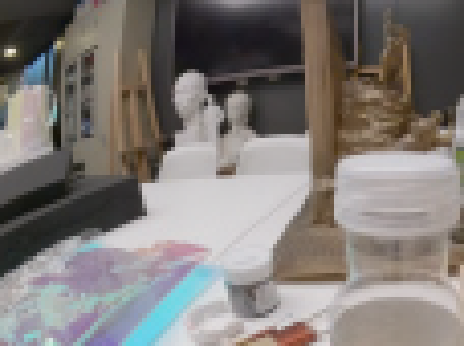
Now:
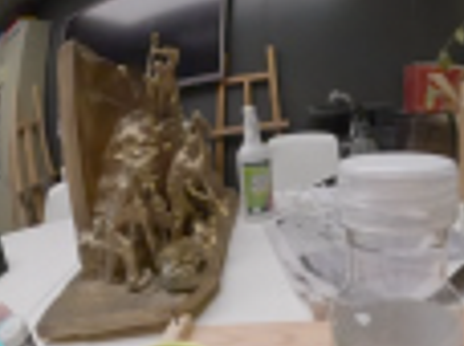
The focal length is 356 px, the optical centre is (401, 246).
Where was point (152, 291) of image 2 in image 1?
hidden
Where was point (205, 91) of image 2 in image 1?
hidden
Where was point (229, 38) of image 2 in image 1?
[361, 30]
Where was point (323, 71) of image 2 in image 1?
[454, 72]
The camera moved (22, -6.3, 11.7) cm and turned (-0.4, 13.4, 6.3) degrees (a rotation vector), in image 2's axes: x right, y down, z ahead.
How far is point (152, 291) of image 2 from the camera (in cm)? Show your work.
Same point in image 1: hidden, so can't triangulate
Depth ≈ 33.6 cm
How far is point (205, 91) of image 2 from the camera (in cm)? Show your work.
Same point in image 1: hidden, so can't triangulate
Depth ≈ 193.4 cm
